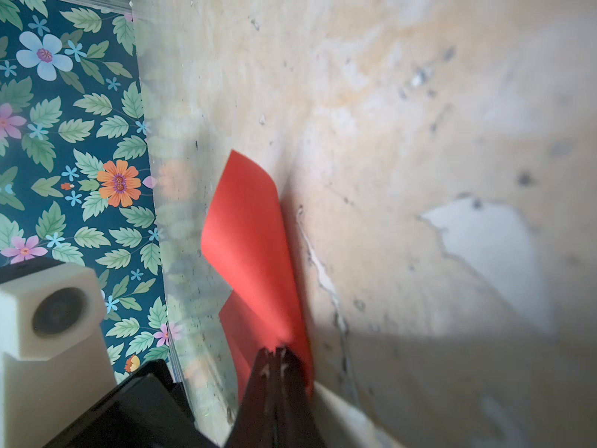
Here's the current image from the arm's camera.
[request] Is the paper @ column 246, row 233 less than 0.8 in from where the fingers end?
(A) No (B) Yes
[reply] A
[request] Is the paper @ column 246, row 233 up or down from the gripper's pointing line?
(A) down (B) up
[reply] B
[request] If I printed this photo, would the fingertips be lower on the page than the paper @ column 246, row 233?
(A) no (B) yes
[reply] B
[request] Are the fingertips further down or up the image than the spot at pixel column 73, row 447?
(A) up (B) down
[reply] A
